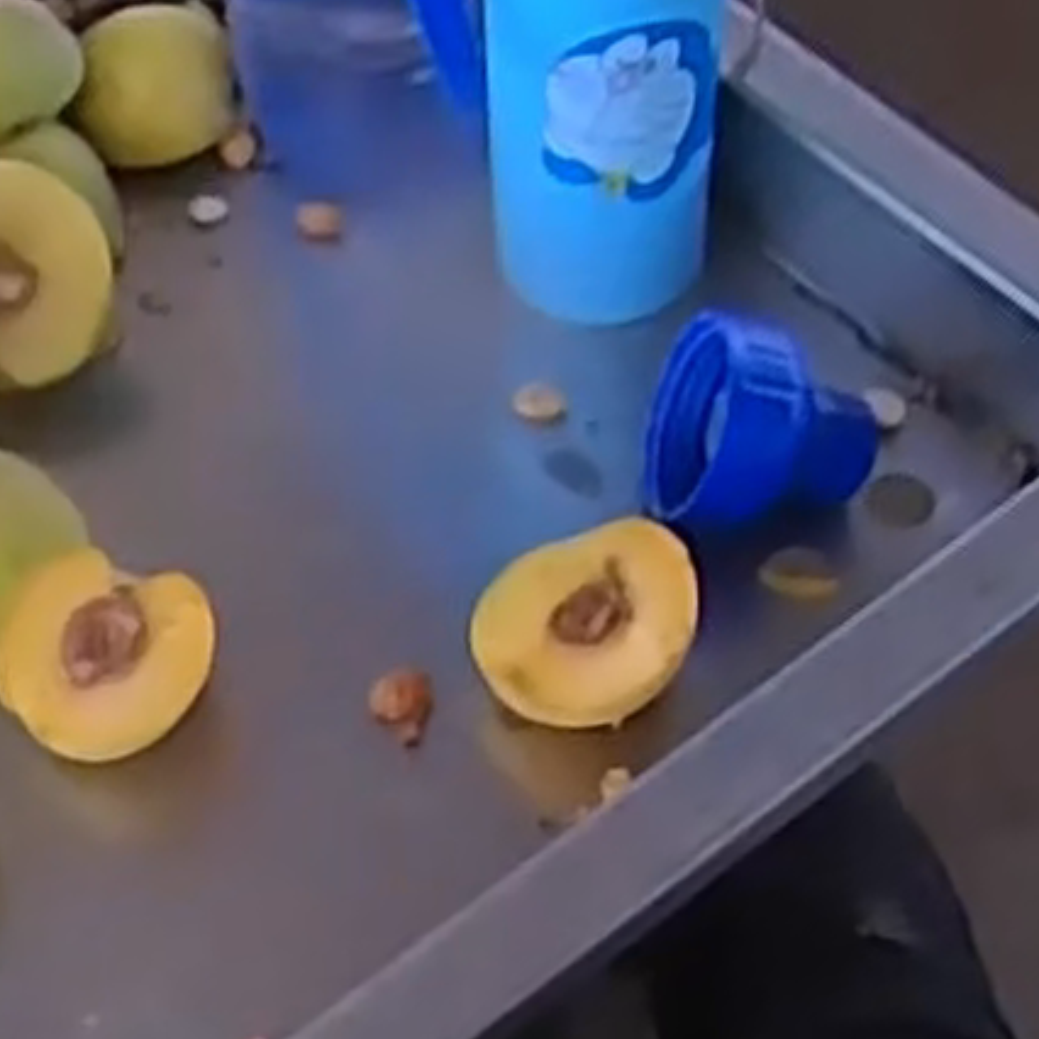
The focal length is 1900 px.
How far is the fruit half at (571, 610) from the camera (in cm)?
52.1
